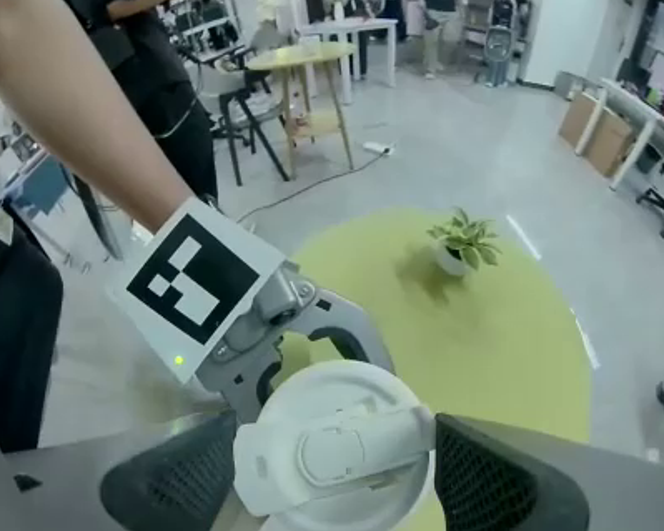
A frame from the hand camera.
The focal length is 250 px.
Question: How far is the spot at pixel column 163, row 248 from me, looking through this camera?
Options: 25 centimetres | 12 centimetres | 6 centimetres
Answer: 12 centimetres

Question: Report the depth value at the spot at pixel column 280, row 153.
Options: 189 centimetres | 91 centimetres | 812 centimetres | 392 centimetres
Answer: 189 centimetres

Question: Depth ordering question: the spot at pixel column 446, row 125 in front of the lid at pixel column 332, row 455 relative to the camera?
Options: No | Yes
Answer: No

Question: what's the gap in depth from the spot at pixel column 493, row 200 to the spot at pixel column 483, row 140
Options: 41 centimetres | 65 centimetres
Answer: 41 centimetres

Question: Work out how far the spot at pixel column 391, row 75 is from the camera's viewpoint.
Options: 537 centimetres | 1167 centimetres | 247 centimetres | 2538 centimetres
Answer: 247 centimetres

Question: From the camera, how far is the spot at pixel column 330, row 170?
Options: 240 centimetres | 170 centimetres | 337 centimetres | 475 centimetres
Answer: 170 centimetres

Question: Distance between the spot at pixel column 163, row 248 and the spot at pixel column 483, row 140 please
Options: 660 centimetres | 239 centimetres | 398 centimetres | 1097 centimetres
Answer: 239 centimetres

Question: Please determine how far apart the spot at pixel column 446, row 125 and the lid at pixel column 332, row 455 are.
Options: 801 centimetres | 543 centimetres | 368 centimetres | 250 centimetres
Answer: 250 centimetres

